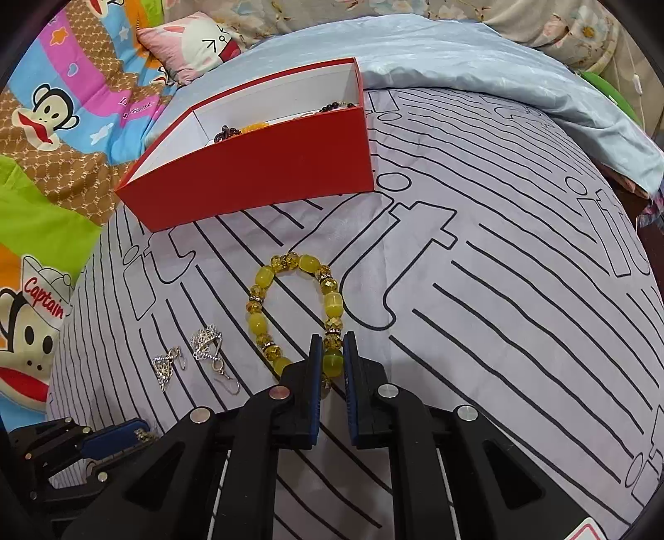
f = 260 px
The distance from the camera to the striped bed sheet seen at x=497, y=271 is 0.128 m.
Taking pixel x=362, y=417 as the reference, the red box seen at x=256, y=173 is farther away by 0.094 m.
The estimated depth of pixel x=535, y=320 from the camera is 0.109 m.
The distance from the camera to pixel x=453, y=269 is 0.135 m.
From the viewpoint of this photo, pixel x=405, y=464 is 0.050 m away.
The striped bed sheet seen at x=497, y=271 lies at a distance from the red box seen at x=256, y=173 of about 0.167 m.
Pixel x=220, y=433 has a depth from the camera of 0.063 m.
Between pixel x=252, y=185 and pixel x=522, y=351, the lens is nearest to pixel x=522, y=351.
